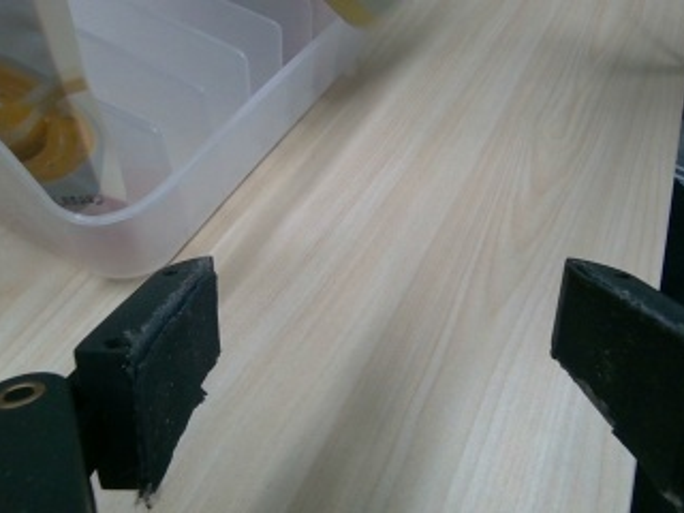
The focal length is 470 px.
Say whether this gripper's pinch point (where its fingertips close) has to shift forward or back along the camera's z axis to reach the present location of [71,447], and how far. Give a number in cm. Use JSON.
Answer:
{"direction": "back", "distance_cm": 6.1}

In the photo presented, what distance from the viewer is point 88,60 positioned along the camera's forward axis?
0.18m

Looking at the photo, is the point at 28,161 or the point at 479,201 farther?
the point at 479,201

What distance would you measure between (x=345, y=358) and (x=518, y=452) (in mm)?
73

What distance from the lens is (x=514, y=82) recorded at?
303 millimetres

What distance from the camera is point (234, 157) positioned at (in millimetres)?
196

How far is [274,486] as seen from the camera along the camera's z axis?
156 millimetres

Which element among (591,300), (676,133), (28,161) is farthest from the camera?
(676,133)

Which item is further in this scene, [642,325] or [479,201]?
[479,201]

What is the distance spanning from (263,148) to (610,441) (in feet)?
0.64

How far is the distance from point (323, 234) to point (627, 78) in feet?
0.86

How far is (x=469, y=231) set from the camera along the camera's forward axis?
0.746 feet

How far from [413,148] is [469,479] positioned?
167mm

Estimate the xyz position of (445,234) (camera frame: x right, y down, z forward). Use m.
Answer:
(0.050, -0.011, 0.225)

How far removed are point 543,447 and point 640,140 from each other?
0.21 meters

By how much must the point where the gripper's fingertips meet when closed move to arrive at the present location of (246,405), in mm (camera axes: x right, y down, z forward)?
(-45, 47, 56)

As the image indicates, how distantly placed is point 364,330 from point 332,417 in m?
0.04

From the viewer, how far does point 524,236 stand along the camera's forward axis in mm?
230

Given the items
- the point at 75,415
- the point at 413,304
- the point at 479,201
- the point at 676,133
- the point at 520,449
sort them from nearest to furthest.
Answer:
the point at 75,415 < the point at 520,449 < the point at 413,304 < the point at 479,201 < the point at 676,133

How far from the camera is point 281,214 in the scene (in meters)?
0.22

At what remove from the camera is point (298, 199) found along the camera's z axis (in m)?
0.23

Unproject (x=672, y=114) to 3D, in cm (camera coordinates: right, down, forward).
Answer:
(22.1, -9.5, 30.6)

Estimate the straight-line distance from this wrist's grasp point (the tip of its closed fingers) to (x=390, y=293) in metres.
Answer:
0.09

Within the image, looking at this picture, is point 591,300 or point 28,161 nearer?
point 591,300

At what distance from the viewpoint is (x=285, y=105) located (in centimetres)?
22.2

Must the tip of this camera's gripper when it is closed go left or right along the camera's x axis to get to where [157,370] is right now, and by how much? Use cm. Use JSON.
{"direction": "left", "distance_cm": 3.8}

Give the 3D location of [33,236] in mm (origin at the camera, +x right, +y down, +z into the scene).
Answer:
(-121, -8, 182)
